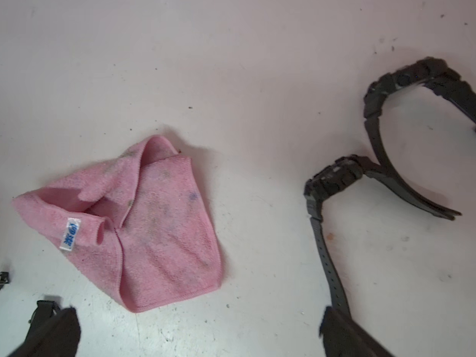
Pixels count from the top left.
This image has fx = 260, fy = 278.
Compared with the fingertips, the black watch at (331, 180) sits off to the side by 107 mm right.
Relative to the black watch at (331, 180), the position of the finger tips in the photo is lower.
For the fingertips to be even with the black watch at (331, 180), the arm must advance 129 mm.
